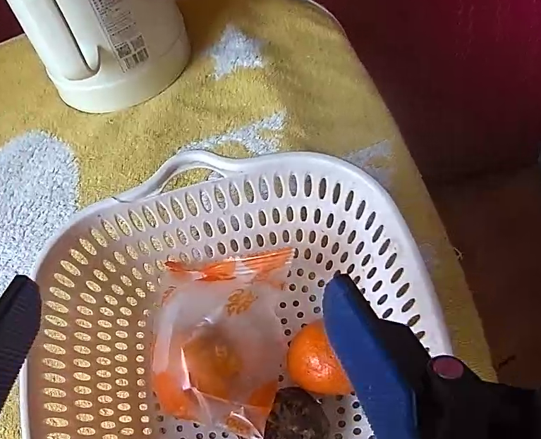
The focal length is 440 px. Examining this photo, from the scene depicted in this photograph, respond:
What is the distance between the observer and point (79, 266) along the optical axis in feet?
0.636

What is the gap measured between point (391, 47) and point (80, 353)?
0.815m

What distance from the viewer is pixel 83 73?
0.249 metres

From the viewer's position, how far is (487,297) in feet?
3.029

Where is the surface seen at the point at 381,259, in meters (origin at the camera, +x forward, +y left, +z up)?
(0.186, -0.049, -0.018)

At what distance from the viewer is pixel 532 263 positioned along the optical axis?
3.115 feet

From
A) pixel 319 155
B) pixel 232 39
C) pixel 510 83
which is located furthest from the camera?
pixel 510 83

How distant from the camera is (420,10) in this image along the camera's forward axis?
29.63 inches

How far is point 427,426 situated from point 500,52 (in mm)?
981

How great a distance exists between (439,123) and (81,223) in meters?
0.929

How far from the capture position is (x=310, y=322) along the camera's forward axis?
0.203m

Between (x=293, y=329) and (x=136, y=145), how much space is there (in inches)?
6.89

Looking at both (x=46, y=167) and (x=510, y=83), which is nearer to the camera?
(x=46, y=167)

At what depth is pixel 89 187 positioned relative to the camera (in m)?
0.278

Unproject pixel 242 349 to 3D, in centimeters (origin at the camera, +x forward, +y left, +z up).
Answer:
(17.8, 1.0, -5.5)

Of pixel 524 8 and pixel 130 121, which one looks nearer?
pixel 130 121

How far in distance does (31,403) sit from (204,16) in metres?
0.337

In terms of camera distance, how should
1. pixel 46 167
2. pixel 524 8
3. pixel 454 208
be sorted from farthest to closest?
1. pixel 454 208
2. pixel 524 8
3. pixel 46 167

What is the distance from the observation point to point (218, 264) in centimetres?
20.1

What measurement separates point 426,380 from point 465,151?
1057mm

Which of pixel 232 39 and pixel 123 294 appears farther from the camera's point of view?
pixel 232 39

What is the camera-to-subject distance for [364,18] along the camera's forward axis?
2.499ft

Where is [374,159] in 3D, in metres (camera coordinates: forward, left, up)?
(0.284, -0.071, 0.038)
